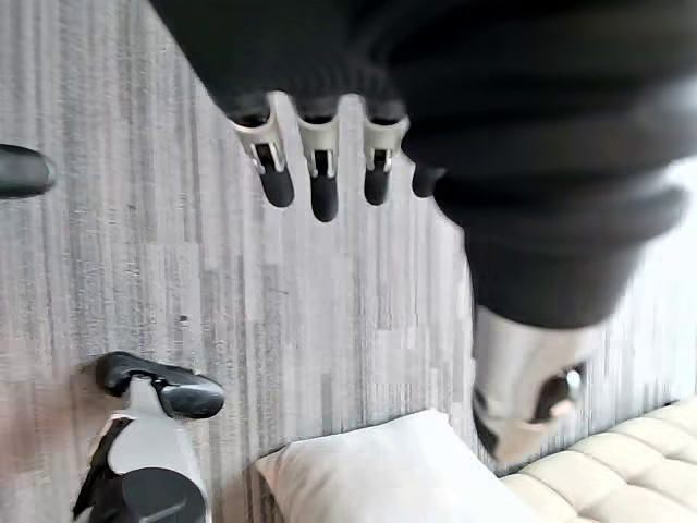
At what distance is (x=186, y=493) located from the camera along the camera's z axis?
0.942ft

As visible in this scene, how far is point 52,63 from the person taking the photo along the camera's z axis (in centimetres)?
47.7

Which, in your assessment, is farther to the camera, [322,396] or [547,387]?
[322,396]

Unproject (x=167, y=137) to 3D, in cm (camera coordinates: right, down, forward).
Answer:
(-31.7, -22.3, 55.1)

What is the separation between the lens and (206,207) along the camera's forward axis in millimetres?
581

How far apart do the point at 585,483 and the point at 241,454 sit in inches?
33.36

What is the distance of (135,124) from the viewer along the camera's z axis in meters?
0.531

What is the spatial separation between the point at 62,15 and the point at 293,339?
627 mm

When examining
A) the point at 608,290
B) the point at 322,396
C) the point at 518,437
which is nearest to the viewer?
the point at 608,290

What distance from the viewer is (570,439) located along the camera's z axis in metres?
1.104

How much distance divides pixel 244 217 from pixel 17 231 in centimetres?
31.4

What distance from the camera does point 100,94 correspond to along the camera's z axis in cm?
50.7

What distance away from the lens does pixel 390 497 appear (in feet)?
1.689

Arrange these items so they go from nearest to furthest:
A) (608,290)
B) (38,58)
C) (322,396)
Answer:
(608,290), (38,58), (322,396)

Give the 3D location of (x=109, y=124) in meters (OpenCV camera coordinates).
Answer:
(-0.387, -0.229, 0.514)

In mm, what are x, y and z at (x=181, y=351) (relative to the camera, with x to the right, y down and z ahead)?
(-304, 137, 570)

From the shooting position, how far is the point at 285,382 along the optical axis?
0.651m

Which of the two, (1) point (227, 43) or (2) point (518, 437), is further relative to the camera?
(2) point (518, 437)

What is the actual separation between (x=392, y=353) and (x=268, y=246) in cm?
37.2

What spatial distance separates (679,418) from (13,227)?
6.238 ft

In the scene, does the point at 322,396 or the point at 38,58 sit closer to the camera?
the point at 38,58

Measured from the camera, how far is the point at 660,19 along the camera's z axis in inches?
1.60
